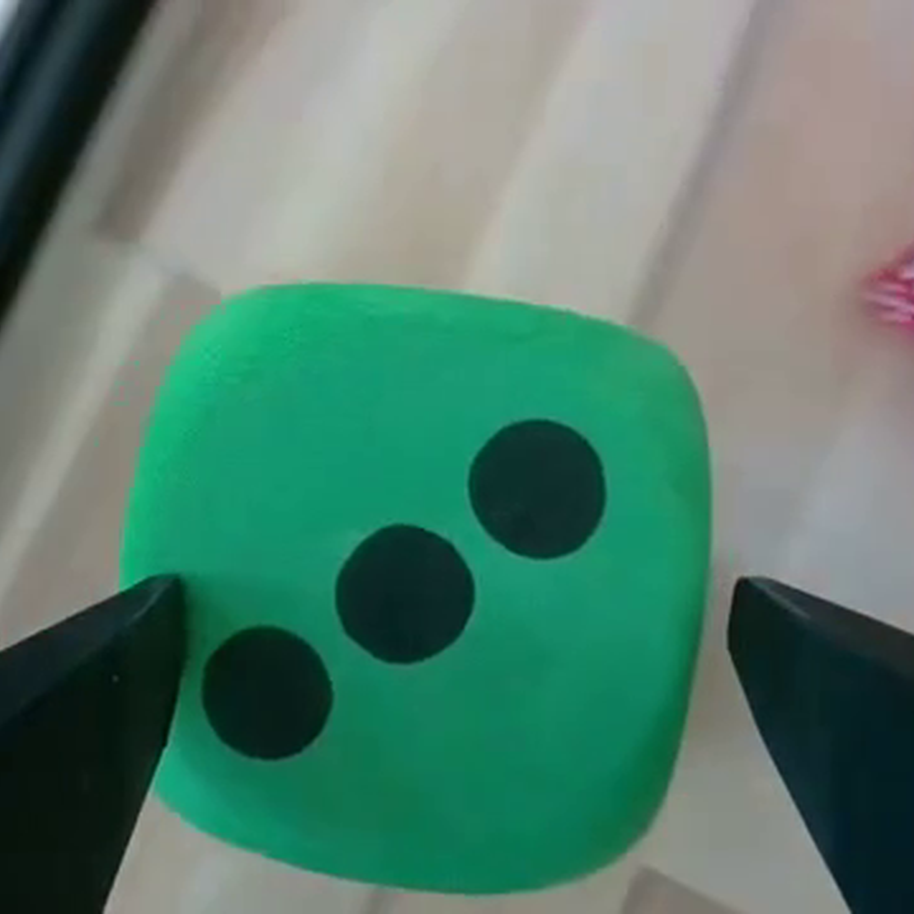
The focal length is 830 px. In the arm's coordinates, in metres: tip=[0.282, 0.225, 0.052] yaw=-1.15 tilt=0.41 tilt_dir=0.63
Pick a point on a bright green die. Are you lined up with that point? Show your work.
Bright green die: at (422, 590)
Spot straight below the gripper: (466, 607)
Error right in the picture ≈ -0.005 m
Error up in the picture ≈ 0.003 m
Picture right, in the arm's axes = (cos(yaw), sin(yaw)) = (cos(-1.15), sin(-1.15)) = (0.408, -0.913)
Picture up, in the arm's axes = (-sin(yaw), cos(yaw)) = (0.913, 0.408)
Move = error right * picture right + error up * picture up = -0.005 * (0.408, -0.913) + 0.003 * (0.913, 0.408) = (0.001, 0.006) m
Goal = tip + move = (0.282, 0.225) + (0.001, 0.006) = (0.283, 0.231) m
Length of the move = sqrt(0.001^2 + 0.006^2) = 0.006 m
Lined up (within 0.02 m)? 0.006 < 0.02, so yes
